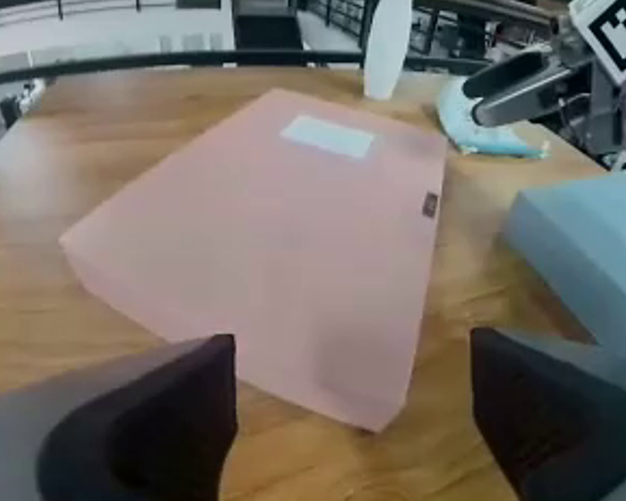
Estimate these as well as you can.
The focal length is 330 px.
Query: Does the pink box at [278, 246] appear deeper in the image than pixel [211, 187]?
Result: No
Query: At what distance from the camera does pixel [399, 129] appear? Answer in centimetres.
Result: 35.0 cm
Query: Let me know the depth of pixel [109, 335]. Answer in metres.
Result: 0.227 m
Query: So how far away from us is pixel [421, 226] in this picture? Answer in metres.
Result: 0.241 m
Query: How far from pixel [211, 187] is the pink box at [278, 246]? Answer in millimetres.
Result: 80 mm
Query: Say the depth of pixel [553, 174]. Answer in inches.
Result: 17.0 in
